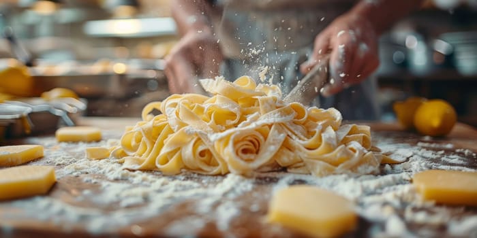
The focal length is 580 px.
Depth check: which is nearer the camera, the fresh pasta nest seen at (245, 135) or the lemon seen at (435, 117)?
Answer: The fresh pasta nest.
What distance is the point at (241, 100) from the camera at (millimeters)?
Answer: Around 713 millimeters.
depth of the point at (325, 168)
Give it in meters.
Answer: Around 0.638 meters.
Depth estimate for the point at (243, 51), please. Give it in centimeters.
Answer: Around 75.4 centimeters.
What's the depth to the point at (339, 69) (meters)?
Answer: Around 0.877 meters.
